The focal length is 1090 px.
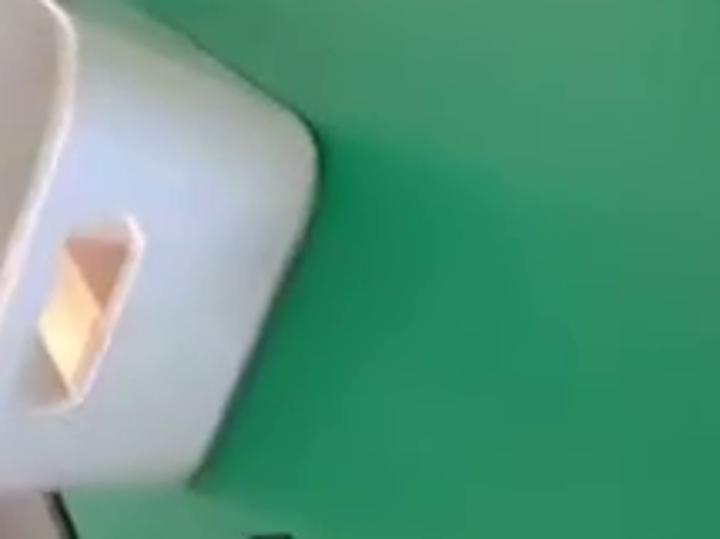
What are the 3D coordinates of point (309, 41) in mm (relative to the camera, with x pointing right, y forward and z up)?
(-15, 341, 69)

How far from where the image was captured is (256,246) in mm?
303

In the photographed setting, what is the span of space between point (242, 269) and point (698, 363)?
5.39 inches

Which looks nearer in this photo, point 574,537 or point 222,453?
point 574,537

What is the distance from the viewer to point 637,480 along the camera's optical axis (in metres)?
0.216

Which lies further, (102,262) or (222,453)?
(222,453)

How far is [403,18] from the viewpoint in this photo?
1.001ft

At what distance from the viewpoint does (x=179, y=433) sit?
1.047 feet

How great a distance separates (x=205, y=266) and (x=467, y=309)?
0.075 m

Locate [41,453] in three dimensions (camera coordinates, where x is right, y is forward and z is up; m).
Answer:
(-0.087, 0.296, -0.051)

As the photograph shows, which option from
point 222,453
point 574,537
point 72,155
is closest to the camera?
point 574,537

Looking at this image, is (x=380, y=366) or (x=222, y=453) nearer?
(x=380, y=366)

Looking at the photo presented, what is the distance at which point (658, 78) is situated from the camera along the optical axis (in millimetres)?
232

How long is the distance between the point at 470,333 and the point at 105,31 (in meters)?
0.118

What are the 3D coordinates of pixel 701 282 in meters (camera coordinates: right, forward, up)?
(0.068, 0.214, -0.003)

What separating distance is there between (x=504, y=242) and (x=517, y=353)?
0.028 m

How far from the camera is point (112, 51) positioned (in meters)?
0.273

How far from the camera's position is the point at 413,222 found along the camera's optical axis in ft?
0.941

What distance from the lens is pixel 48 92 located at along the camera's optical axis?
17.12 inches

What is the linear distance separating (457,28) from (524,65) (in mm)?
29

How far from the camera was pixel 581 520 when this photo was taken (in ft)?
0.739

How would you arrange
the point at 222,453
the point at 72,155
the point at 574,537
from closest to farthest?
the point at 574,537 → the point at 72,155 → the point at 222,453
